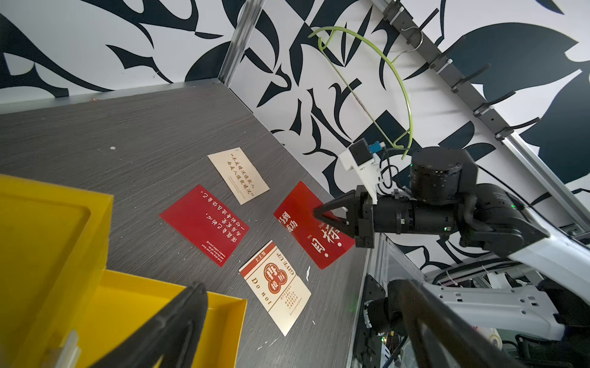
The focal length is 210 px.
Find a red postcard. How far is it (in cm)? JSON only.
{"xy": [199, 216], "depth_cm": 41.0}
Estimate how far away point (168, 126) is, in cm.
48.0
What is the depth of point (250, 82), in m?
0.73
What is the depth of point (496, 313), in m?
0.37
